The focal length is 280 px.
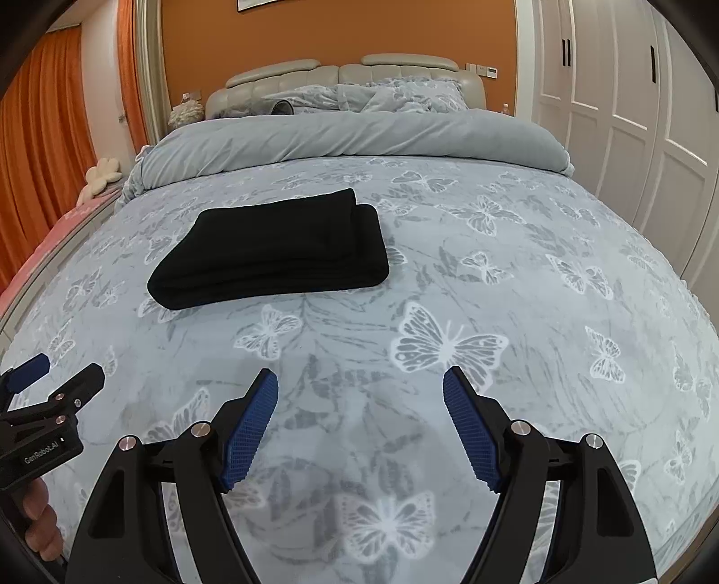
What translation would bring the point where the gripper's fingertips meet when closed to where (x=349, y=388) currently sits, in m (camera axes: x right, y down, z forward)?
(-0.011, 0.037, 0.099)

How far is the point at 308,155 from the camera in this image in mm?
798

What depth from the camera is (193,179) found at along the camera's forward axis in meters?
0.843

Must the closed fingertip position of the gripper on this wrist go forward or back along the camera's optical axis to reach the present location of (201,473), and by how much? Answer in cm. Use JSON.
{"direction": "back", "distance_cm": 7.6}

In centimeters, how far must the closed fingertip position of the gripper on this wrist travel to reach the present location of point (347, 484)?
10.2

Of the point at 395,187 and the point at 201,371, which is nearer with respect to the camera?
the point at 201,371

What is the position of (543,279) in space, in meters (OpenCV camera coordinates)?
(0.244, -0.030, 0.317)

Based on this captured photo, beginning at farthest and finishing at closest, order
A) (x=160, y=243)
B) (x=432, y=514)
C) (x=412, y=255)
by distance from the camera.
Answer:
(x=160, y=243)
(x=412, y=255)
(x=432, y=514)

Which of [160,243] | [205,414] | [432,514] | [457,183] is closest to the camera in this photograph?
[432,514]

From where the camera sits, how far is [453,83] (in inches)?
48.27

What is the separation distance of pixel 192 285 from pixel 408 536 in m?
0.333

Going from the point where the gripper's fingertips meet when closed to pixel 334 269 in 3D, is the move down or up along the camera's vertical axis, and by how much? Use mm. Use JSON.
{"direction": "up", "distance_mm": 73}

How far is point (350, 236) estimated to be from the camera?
31.6 centimetres

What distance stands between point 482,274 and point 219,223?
379mm

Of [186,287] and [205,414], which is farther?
[186,287]

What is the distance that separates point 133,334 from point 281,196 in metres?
0.412

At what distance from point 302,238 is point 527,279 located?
289 mm

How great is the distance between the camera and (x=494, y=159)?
0.739 metres

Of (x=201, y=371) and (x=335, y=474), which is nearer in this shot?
(x=335, y=474)

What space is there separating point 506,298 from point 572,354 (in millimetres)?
104

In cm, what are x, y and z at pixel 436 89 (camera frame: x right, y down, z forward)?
(39.5, -111.9, 111.3)

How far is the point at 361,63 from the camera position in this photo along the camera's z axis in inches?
51.42

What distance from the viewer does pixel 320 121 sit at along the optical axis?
2.566 ft

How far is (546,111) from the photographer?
1392 mm

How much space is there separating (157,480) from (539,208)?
673 millimetres

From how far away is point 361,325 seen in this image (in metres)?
0.280

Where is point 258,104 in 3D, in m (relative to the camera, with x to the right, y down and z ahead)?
(-0.490, -0.938, 1.011)
